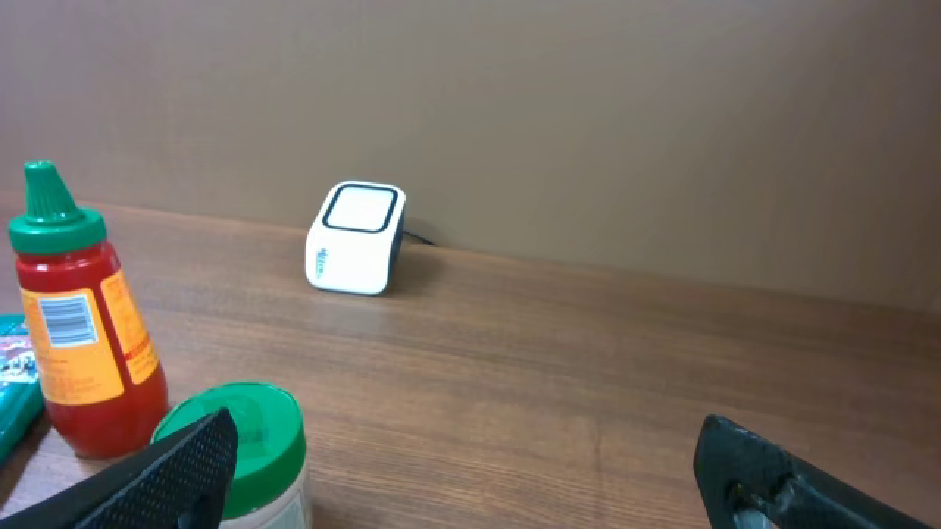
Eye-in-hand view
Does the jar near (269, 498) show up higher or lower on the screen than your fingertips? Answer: lower
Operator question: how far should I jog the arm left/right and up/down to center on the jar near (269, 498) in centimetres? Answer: 8.5 cm left and 10.6 cm down
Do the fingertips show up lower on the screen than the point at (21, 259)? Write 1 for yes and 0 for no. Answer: 1
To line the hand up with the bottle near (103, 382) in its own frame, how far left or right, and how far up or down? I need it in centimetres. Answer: 21.0 cm left and 10.5 cm down
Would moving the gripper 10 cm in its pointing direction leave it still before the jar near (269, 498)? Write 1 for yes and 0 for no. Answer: 0
